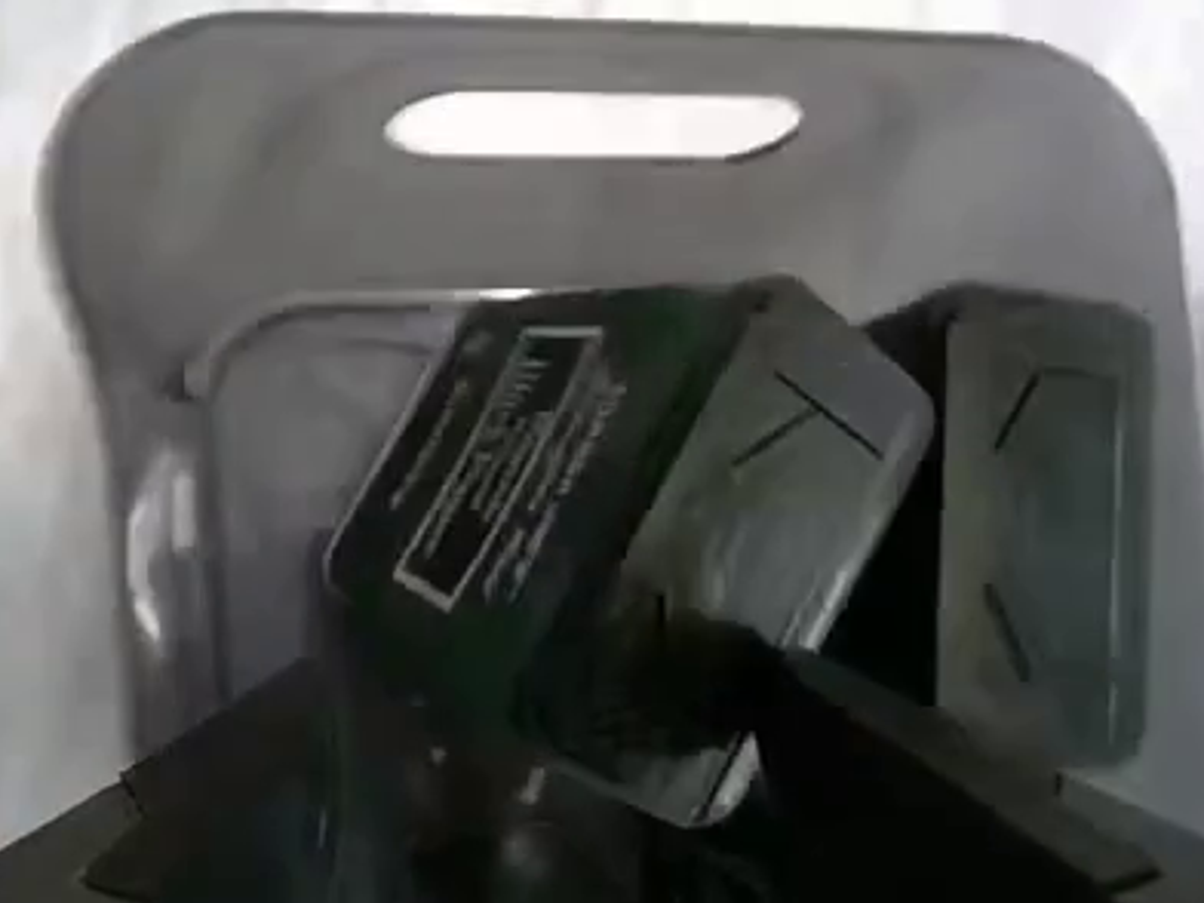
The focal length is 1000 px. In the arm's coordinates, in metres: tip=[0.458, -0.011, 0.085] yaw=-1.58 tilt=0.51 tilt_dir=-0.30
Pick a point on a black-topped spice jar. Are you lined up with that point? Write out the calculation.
Black-topped spice jar: at (545, 489)
Where the gripper would land: (560, 696)
Gap right in the image ≈ -0.002 m
Gap up in the image ≈ 0.022 m
Image right, in the arm's axes = (cos(yaw), sin(yaw)) = (cos(-1.58), sin(-1.58)) = (-0.009, -1.000)
Image up, in the arm's axes = (-sin(yaw), cos(yaw)) = (1.000, -0.009)
Move = gap right · image right + gap up · image up = -0.002 · (-0.009, -1.000) + 0.022 · (1.000, -0.009) = (0.022, 0.002) m
New position = tip + move = (0.458, -0.011) + (0.022, 0.002) = (0.480, -0.009) m
Length of the move = √(0.022² + 0.002²) = 0.022 m
Lined up (within 0.02 m)? 0.022 ≥ 0.02, so no
